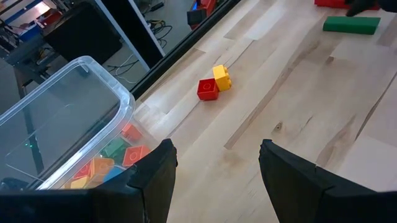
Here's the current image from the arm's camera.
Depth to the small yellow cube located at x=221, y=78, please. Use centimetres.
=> 33.6
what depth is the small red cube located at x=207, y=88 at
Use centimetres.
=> 34.5
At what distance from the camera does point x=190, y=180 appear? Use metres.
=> 0.285
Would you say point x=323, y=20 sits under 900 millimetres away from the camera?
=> Yes.
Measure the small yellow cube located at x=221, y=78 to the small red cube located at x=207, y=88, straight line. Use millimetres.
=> 29
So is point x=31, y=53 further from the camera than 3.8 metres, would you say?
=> No.
